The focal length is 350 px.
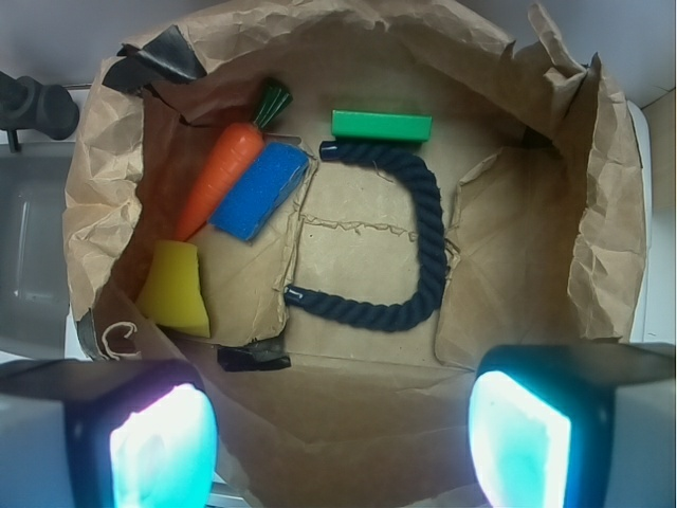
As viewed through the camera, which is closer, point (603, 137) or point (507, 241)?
point (603, 137)

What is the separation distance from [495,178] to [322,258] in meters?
0.128

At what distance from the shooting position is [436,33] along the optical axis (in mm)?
157

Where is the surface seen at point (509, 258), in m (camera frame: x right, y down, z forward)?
(0.126, 0.000, 0.231)

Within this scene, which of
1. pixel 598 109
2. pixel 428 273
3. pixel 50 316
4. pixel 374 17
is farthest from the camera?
pixel 50 316

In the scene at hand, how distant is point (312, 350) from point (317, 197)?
10.6 centimetres

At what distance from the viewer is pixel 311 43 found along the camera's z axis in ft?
0.635

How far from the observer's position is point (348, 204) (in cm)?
24.4

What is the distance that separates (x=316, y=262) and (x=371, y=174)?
0.240ft

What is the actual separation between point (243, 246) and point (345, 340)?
0.316 ft

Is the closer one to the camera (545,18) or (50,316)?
(545,18)

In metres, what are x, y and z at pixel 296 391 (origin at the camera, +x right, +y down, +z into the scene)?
(-0.016, 0.084, 0.221)

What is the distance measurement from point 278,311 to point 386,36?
0.569ft

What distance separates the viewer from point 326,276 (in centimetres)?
24.3

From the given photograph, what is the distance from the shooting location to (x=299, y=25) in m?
0.150

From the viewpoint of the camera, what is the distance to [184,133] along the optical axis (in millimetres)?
249

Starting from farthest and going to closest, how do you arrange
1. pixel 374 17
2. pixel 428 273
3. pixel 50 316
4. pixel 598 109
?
1. pixel 50 316
2. pixel 428 273
3. pixel 374 17
4. pixel 598 109

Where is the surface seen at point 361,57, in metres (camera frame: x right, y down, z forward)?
(0.024, -0.123, 0.208)

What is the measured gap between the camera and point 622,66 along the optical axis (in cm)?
19.3

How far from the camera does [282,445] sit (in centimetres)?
16.7

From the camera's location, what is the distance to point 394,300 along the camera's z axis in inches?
9.40

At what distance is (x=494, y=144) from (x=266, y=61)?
0.520 feet
